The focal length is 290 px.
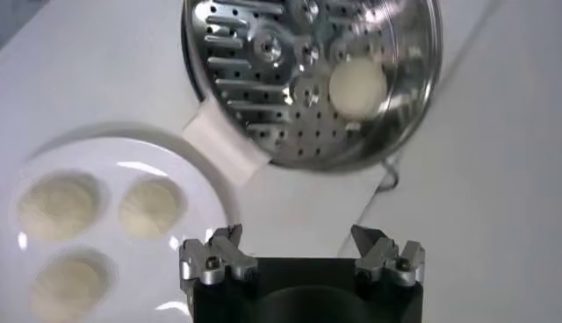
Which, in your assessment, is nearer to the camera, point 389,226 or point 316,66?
point 316,66

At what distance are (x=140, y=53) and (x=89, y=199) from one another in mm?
224

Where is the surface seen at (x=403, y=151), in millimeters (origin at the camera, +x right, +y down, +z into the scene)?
(251, -24, 605)

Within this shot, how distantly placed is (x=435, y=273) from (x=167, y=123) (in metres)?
0.643

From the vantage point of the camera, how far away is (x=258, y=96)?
34.2 centimetres

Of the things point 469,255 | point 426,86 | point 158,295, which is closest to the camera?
point 426,86

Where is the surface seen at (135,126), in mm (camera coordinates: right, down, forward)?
(-221, -53, 425)

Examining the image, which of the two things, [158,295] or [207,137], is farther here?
[158,295]

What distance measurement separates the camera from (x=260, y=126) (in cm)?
34.5

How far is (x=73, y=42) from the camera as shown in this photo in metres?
0.394

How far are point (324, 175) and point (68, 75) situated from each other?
426 millimetres

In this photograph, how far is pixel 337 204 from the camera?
1.808 feet

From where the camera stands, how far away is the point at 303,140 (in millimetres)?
365

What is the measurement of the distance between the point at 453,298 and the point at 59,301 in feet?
2.535

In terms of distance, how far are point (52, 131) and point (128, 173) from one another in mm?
111

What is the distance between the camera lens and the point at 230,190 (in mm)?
478

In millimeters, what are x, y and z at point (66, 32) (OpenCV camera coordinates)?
(-299, -179, 391)

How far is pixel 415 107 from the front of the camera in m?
0.333

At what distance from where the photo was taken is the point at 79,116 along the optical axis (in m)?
0.399

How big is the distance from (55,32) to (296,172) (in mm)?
406

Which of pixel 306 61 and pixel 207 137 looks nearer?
pixel 207 137

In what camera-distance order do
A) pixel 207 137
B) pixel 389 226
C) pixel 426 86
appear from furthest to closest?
pixel 389 226
pixel 426 86
pixel 207 137

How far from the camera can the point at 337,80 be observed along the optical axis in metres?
0.359
